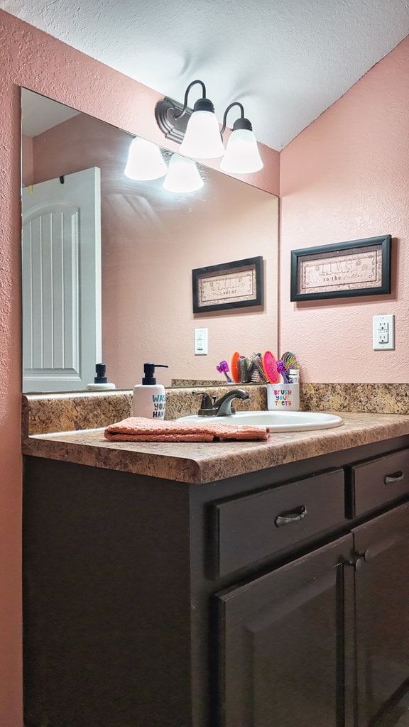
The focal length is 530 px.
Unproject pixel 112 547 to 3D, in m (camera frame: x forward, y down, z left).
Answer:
(0.97, 0.34, 0.17)

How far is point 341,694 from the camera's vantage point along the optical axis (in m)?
1.15

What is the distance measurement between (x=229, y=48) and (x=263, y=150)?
1.58 feet

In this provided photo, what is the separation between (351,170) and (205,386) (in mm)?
897

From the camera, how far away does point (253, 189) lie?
192 cm

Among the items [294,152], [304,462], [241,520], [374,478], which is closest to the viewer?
[241,520]

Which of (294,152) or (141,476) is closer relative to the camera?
(141,476)

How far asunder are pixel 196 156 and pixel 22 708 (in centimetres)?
155

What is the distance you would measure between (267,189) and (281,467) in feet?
4.24

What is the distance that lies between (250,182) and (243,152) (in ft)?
0.61

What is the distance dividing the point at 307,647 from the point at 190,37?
4.97 feet

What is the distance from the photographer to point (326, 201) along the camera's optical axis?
6.16 ft

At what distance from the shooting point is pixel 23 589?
1.20m

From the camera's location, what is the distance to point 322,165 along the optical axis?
6.21 feet

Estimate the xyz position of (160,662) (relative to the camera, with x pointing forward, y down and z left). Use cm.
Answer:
(86, 49, 7)

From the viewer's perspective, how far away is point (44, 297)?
4.08ft

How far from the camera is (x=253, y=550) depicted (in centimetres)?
91

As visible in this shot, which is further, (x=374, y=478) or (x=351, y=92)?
(x=351, y=92)

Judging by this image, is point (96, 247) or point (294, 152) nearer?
point (96, 247)

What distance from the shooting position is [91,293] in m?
1.37

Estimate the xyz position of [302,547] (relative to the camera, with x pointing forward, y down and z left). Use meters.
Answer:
(1.06, 0.37, -0.20)

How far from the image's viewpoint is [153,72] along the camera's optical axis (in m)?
1.47

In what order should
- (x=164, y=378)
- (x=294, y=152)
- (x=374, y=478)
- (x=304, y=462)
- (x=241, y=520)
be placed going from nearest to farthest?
(x=241, y=520) → (x=304, y=462) → (x=374, y=478) → (x=164, y=378) → (x=294, y=152)
